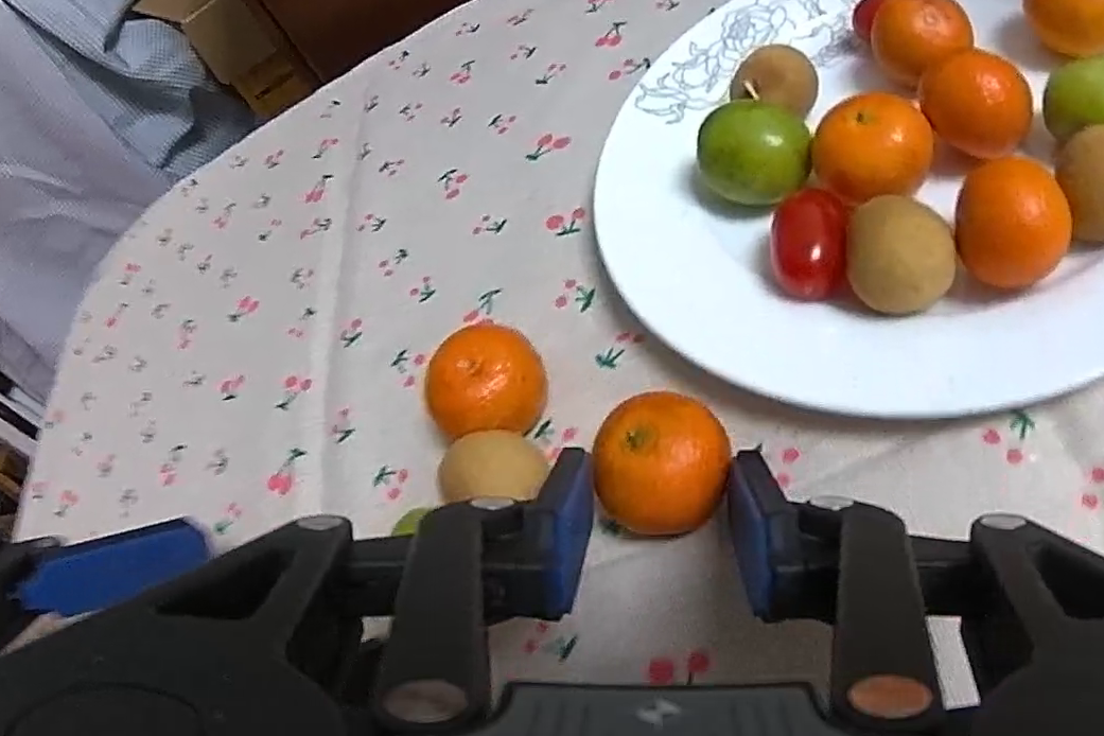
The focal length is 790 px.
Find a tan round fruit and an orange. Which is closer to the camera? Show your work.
Tan round fruit: pixel (899, 246), depth ≈ 16.8 cm
Orange: pixel (658, 452), depth ≈ 14.4 cm
Comparison: 14.4 < 16.8
Closer: orange
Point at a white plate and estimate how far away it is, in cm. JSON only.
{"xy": [687, 261], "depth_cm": 21.1}
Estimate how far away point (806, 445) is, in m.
0.172
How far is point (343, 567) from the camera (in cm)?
8.4
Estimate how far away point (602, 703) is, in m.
0.056
